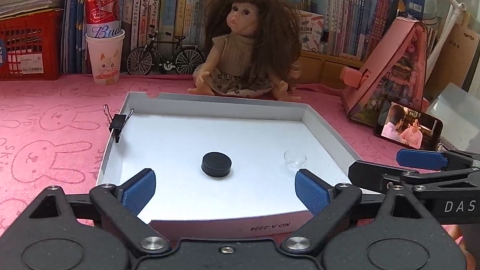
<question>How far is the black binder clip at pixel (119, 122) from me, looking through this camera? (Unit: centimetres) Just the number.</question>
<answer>26.9</answer>
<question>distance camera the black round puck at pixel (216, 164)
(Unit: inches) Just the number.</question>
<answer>10.7</answer>
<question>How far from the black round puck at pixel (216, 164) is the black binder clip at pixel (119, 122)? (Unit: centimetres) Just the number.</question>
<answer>12.4</answer>
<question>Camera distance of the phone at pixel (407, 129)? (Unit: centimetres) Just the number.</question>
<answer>41.0</answer>
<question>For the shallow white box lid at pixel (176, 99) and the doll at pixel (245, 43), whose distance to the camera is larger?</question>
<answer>doll</answer>
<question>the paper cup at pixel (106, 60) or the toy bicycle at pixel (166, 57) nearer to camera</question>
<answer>paper cup</answer>
